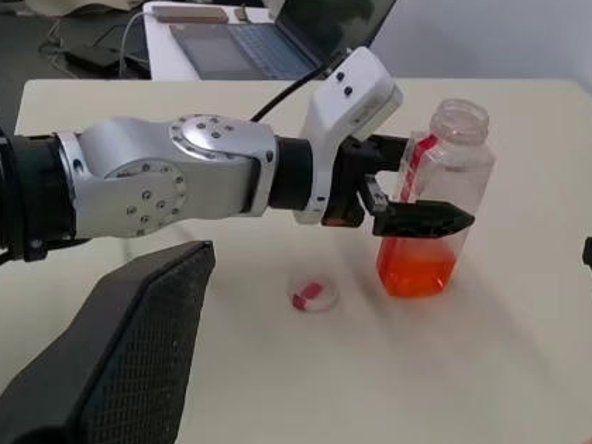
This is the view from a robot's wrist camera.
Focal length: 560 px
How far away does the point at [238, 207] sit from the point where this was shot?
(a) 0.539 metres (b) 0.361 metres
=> b
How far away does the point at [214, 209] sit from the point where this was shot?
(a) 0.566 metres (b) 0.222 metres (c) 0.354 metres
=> c
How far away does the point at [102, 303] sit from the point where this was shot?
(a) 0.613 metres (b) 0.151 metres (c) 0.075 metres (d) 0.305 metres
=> c
